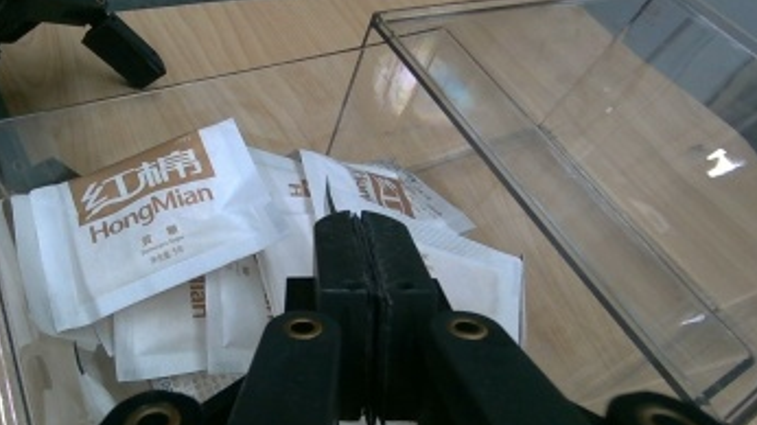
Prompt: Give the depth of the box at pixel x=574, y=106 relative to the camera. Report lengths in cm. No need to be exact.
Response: 31 cm.

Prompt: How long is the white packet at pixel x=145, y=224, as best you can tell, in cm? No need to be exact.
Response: 7 cm.

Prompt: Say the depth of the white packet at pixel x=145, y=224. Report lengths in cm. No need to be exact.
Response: 14 cm.

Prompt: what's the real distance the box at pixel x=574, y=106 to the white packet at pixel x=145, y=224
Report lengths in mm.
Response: 288 mm.

